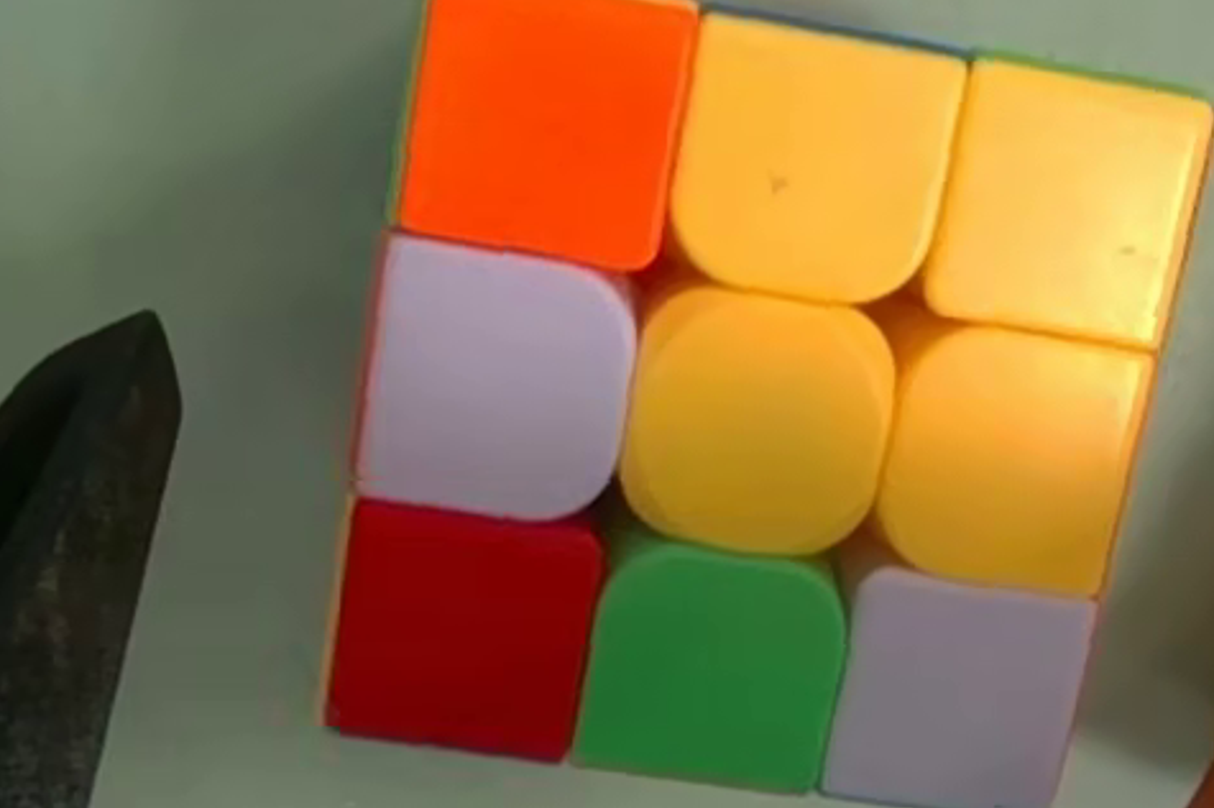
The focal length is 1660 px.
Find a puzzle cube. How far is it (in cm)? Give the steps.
Location: (768, 392)
Edges: (372, 340), (1130, 472)
Size in pixels = sqrt((1130 - 372)^2 + (472 - 340)^2) = 769 px
Physical size ≈ 5.5 cm
Distance = focal length * physical size / size in pixels = 1660 * 5.5 / 769 = 11.9 cm
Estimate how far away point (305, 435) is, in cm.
17.1
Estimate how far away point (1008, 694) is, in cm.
12.2
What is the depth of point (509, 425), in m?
0.116
